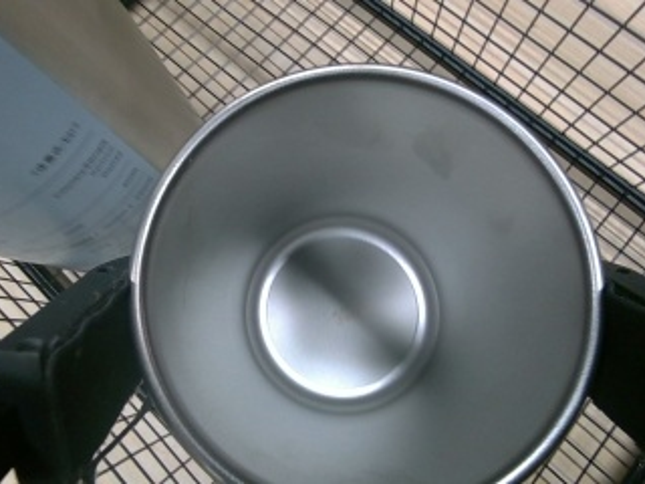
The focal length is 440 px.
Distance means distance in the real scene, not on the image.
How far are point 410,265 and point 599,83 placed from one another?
164 mm

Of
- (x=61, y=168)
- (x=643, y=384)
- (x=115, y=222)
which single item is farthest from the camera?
(x=115, y=222)

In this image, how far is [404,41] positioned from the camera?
0.710ft

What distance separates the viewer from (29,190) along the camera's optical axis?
0.096 metres

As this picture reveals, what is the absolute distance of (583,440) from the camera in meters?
0.177

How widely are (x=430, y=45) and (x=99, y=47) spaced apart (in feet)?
0.536

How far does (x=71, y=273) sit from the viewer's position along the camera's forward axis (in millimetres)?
195

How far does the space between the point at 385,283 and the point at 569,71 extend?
6.53 inches

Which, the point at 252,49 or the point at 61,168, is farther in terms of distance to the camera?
the point at 252,49

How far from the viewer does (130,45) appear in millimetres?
112

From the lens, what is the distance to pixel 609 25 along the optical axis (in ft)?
0.701

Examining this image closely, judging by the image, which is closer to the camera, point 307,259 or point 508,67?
point 307,259

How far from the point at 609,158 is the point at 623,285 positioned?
15.4 cm

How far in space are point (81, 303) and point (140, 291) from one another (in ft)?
0.038

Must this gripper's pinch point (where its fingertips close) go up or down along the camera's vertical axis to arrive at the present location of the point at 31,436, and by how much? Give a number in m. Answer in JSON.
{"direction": "down", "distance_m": 0.019}

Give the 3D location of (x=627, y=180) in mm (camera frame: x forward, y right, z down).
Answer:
(198, 137, -28)

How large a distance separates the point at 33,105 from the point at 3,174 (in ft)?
0.053

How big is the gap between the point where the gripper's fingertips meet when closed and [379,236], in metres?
0.011

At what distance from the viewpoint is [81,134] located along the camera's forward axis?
9.8 cm

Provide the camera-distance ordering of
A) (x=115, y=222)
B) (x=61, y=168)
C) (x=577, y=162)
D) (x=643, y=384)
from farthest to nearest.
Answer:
(x=577, y=162)
(x=115, y=222)
(x=61, y=168)
(x=643, y=384)

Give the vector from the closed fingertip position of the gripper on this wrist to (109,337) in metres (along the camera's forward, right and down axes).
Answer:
(-0.042, -0.042, 0.009)

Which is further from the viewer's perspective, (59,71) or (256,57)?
(256,57)

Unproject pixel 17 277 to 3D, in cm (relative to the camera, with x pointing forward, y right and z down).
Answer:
(19.8, -14.1, 1.6)

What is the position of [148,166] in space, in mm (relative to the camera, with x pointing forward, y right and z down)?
(128, -51, -22)

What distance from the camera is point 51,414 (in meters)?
0.057

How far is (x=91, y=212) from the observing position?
4.69 inches

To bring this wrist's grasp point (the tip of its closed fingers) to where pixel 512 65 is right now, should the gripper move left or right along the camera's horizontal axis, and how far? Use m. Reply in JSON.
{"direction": "right", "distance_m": 0.085}
